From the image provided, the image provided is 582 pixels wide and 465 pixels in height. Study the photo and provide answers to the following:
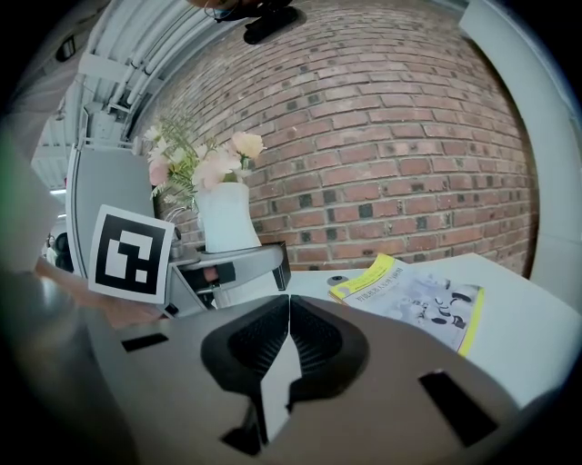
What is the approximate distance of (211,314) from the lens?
0.068 meters

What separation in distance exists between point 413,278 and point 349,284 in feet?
0.467

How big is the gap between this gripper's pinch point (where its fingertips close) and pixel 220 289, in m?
0.059

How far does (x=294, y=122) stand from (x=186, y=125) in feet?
2.224

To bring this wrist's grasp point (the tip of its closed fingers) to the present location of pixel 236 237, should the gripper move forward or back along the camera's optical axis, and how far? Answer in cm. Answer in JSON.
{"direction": "forward", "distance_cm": 4.9}

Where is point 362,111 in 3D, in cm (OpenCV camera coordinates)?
(22.2, -37.4, 31.8)

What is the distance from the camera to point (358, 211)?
0.379 meters

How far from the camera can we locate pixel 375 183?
0.351 m

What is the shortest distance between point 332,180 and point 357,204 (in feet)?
0.346

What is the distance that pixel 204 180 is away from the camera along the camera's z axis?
136 mm

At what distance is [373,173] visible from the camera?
0.348 metres

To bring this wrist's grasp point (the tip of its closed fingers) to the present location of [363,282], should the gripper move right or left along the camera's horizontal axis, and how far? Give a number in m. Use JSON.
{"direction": "right", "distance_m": 0.167}

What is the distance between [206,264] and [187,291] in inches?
1.06

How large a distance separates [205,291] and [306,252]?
0.368 meters

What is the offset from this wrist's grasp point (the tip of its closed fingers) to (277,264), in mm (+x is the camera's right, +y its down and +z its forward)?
(-8, -15, 43)

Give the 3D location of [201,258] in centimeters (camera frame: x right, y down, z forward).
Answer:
(-7.9, 2.4, 10.8)

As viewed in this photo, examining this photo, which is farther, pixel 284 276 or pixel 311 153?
pixel 311 153

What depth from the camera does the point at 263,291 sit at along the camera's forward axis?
0.532ft

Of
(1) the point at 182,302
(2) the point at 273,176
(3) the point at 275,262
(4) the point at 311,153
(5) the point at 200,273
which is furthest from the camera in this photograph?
(2) the point at 273,176

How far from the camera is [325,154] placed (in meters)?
0.383

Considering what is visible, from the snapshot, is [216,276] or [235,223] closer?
[216,276]

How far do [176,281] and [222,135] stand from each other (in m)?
0.644

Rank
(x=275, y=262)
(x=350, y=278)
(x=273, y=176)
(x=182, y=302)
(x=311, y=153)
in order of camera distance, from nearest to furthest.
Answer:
(x=182, y=302) < (x=275, y=262) < (x=350, y=278) < (x=311, y=153) < (x=273, y=176)

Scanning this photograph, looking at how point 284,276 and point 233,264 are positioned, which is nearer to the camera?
point 233,264

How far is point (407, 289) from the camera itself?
207 millimetres

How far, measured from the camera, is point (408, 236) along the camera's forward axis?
0.339 meters

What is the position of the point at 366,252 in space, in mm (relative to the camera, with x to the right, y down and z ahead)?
(230, 65, 389)
